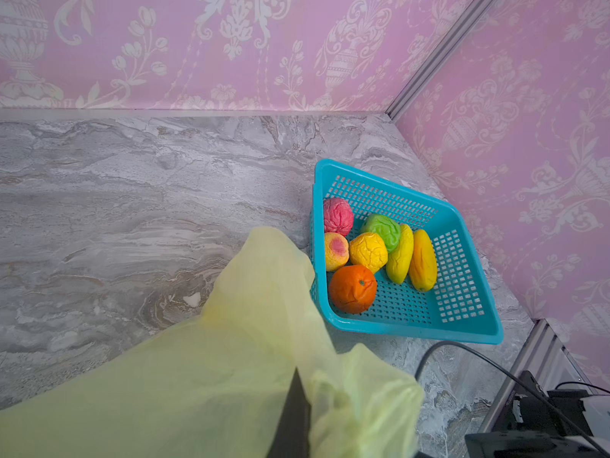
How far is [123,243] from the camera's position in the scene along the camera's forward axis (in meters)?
0.350

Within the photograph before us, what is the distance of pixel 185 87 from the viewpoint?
48.0 cm

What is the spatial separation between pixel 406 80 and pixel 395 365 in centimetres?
75.5

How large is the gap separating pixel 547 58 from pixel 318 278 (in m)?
0.731

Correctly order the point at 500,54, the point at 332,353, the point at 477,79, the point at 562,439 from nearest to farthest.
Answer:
the point at 332,353
the point at 562,439
the point at 500,54
the point at 477,79

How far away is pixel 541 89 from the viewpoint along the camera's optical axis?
1.933 ft

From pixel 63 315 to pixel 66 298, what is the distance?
18mm

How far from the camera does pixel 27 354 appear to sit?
0.885 feet

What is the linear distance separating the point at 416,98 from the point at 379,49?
0.269 m

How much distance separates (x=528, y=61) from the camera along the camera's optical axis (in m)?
0.595

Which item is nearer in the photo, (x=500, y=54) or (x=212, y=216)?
(x=212, y=216)

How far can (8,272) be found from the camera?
29.1cm

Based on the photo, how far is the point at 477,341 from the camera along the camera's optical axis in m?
0.396

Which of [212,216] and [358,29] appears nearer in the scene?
[212,216]

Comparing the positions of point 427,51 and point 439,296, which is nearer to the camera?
point 439,296

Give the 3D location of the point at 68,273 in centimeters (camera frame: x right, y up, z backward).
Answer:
(-27.9, -4.9, -31.3)

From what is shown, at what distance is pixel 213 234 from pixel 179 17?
30.6cm

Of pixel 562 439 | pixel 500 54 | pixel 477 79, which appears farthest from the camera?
pixel 477 79

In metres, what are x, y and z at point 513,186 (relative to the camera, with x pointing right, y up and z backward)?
(0.565, 0.107, -0.677)

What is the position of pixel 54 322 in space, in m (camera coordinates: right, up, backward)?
(-0.271, -0.095, -0.288)

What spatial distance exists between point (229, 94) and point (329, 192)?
11.36 inches

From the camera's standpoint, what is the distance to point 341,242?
42.8 centimetres

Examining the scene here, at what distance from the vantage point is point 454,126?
2.478 ft
